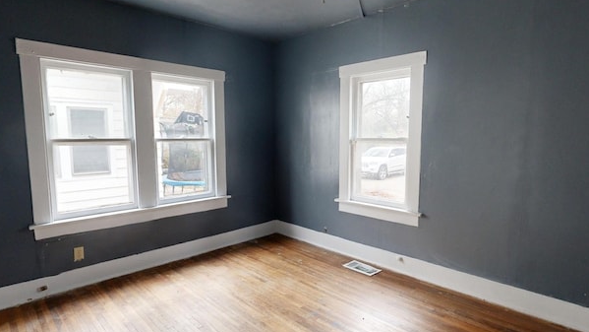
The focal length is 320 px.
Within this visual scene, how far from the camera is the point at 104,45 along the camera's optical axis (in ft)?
10.2

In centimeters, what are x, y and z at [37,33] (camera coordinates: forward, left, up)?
(278, 217, 112)

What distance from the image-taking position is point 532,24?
95.3 inches

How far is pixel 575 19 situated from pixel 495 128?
89cm

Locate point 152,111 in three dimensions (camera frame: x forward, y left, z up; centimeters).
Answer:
(344, 150, 57)

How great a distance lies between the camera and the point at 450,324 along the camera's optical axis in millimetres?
2401

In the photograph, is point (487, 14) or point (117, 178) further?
point (117, 178)

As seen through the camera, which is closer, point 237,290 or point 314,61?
point 237,290

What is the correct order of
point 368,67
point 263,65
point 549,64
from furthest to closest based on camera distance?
point 263,65 > point 368,67 > point 549,64

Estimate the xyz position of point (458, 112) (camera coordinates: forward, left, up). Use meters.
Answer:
(2.84, -1.47, 0.47)

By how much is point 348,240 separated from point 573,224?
2.11 m

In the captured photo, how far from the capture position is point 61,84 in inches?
117

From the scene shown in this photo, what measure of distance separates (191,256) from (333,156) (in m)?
2.07

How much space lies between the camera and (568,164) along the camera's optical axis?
2305 mm

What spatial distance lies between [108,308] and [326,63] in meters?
3.32

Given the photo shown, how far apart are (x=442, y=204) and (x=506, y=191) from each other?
1.78ft

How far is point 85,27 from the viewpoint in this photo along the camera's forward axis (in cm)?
300

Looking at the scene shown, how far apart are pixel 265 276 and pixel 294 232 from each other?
4.14 feet

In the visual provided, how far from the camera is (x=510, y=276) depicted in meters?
2.61

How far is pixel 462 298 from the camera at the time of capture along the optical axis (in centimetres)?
279

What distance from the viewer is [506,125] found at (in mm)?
2582

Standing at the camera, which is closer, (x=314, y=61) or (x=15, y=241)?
(x=15, y=241)

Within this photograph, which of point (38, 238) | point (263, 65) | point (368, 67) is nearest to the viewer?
point (38, 238)
